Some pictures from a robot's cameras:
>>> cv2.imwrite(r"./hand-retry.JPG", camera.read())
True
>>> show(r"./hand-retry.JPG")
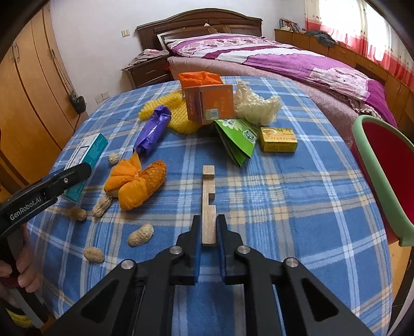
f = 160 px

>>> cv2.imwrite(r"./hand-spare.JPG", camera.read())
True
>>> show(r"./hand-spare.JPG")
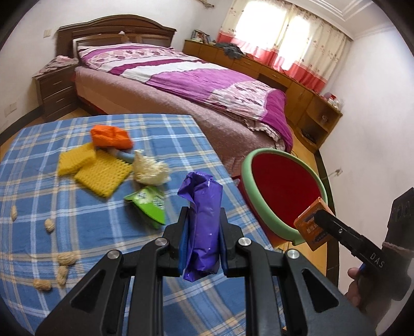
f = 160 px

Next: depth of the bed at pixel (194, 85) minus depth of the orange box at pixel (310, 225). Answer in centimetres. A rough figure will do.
about 64 centimeters
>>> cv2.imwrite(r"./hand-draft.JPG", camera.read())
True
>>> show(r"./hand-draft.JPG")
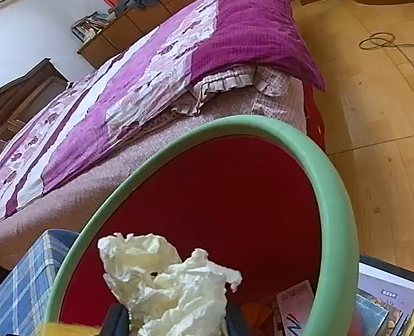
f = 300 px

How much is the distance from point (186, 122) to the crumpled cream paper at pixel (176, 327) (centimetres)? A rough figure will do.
about 55 centimeters
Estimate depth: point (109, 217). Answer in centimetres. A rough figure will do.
about 28 centimeters
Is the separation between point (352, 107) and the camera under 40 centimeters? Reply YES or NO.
NO
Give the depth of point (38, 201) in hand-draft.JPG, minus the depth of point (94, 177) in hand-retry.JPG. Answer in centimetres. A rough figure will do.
80 centimeters
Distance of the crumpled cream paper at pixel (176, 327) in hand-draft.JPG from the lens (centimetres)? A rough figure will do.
about 9 centimeters
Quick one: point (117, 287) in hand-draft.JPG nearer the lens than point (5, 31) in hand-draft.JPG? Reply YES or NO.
YES
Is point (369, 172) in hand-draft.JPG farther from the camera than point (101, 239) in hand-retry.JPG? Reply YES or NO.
YES
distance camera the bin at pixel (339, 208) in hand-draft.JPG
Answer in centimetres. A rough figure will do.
about 13 centimeters
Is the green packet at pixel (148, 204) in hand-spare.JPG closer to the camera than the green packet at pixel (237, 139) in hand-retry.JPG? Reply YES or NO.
NO
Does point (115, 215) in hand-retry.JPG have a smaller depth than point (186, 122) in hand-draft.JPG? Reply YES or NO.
YES
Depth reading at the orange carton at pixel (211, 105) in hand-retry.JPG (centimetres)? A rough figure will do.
about 16 centimeters
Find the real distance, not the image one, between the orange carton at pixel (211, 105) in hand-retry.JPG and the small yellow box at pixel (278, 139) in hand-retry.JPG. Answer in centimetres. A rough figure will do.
about 8 centimeters
